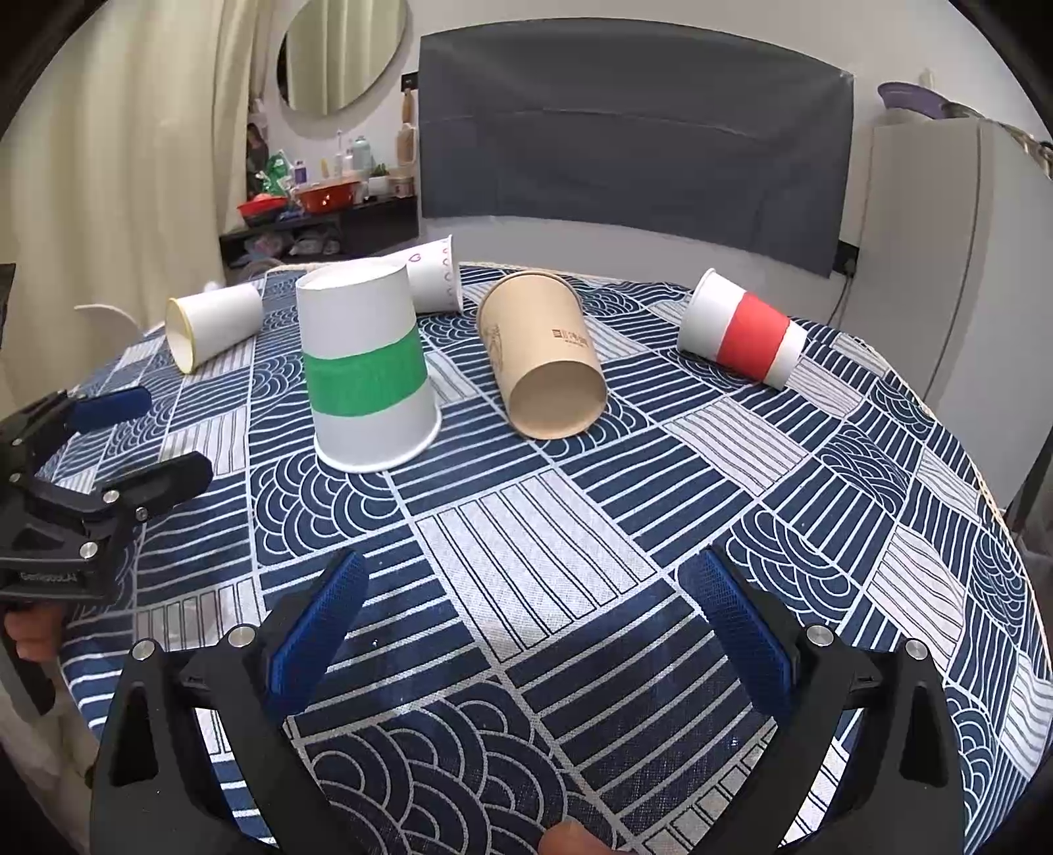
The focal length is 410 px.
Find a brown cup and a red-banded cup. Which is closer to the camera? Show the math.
Brown cup: at (547, 356), depth ≈ 18.1 cm
Red-banded cup: at (744, 329), depth ≈ 25.0 cm
Depths: 18.1 < 25.0
Closer: brown cup
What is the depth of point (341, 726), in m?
0.093
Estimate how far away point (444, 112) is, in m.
0.836
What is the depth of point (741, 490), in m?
0.184
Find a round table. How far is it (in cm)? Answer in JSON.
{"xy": [856, 461], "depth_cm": 20.4}
